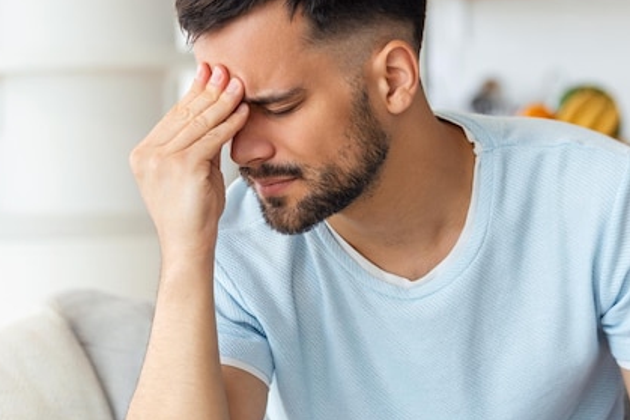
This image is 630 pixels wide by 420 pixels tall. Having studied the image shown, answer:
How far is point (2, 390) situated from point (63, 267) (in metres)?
1.04

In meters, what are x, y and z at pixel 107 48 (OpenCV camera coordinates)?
(-0.41, -0.32, 2.79)

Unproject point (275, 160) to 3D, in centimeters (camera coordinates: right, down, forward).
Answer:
(-4, -5, 158)

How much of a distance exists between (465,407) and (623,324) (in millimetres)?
204

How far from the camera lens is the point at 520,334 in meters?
1.67

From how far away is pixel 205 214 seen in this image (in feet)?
5.32

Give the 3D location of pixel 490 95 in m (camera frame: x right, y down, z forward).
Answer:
(0.71, -0.46, 5.79)

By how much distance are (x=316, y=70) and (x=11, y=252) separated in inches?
53.2

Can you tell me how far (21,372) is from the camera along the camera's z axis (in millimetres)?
1795

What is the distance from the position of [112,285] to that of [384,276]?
121cm

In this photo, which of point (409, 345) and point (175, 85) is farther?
point (175, 85)

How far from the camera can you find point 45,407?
1754 millimetres

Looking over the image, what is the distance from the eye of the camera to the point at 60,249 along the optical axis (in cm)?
278

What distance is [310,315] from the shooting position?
170cm

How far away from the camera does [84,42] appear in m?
2.81

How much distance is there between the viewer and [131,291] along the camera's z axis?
2813 mm

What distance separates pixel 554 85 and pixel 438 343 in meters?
4.26

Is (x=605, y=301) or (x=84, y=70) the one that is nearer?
(x=605, y=301)

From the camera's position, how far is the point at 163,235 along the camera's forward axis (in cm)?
163

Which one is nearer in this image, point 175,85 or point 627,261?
point 627,261

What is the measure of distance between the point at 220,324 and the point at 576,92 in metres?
1.29
